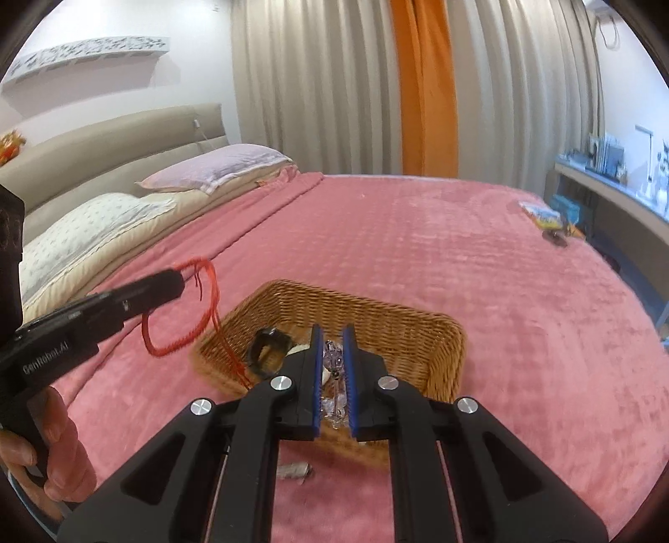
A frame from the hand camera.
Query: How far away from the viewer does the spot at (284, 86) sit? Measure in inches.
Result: 66.5
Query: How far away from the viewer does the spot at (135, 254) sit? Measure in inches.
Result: 23.1
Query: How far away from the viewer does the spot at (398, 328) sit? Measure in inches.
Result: 12.4
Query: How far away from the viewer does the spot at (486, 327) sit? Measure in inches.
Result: 13.3
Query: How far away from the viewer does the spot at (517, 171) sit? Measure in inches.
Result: 58.8
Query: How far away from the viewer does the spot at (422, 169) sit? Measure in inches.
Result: 69.0
